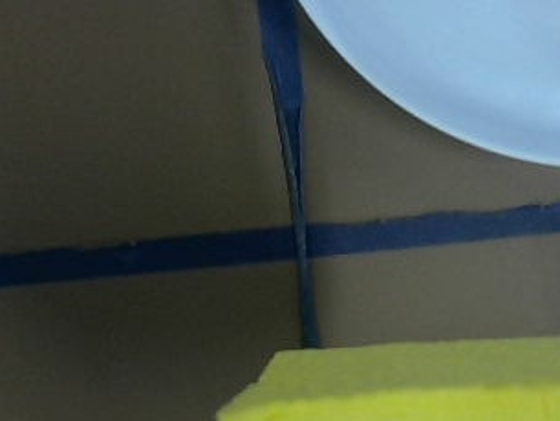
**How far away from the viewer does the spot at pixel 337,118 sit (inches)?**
Roughly 9.5 inches from the viewpoint.

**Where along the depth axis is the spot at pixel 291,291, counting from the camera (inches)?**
The depth is 9.8 inches.

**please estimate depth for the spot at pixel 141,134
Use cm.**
Roughly 24.9 centimeters from the viewpoint.

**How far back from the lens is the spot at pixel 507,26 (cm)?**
Close to 22.5 centimeters.

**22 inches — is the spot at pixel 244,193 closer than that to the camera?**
yes

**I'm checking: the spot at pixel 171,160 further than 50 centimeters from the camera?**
no

